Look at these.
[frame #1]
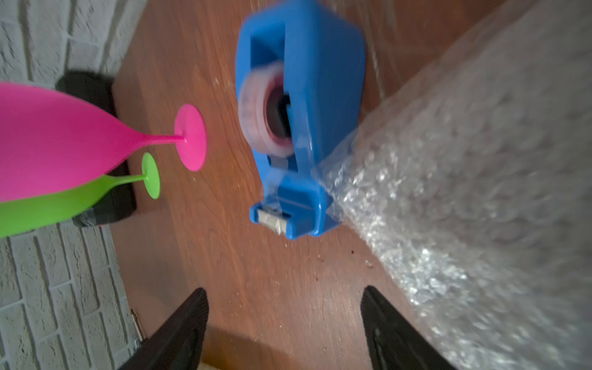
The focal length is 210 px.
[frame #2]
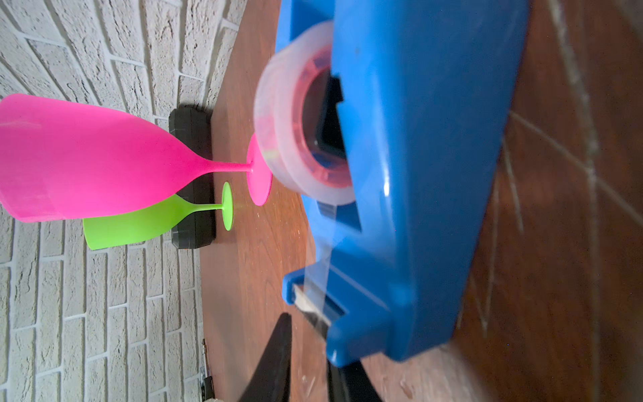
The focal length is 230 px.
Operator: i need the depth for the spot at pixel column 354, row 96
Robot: About 4.9cm
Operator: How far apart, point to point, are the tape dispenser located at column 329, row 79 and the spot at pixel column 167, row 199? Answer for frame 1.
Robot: About 32.3cm
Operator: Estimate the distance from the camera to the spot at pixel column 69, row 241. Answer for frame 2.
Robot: About 63.9cm
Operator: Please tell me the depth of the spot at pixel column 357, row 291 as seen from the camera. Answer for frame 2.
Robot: About 7.3cm
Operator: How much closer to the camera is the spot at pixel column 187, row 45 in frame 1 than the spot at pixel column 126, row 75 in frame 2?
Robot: 16.3cm
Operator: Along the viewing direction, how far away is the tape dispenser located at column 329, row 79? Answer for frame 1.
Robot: About 9.8cm
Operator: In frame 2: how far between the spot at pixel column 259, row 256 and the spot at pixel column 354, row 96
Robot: About 22.6cm
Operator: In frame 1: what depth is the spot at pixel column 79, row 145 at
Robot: About 16.4cm
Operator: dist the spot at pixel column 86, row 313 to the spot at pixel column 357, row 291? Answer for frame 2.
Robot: About 90.4cm
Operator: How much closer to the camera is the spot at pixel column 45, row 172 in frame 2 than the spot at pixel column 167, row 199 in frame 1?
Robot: 19.5cm
